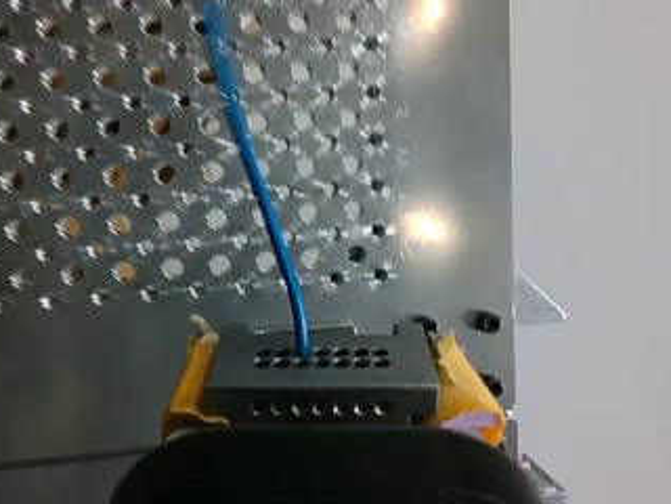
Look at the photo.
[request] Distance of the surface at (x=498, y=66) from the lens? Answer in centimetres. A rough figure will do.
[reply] approximately 28 cm
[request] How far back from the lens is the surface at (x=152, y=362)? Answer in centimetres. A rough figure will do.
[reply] approximately 27 cm
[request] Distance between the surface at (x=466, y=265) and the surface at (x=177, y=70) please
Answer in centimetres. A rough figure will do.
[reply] approximately 15 cm
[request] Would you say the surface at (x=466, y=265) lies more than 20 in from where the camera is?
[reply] nope
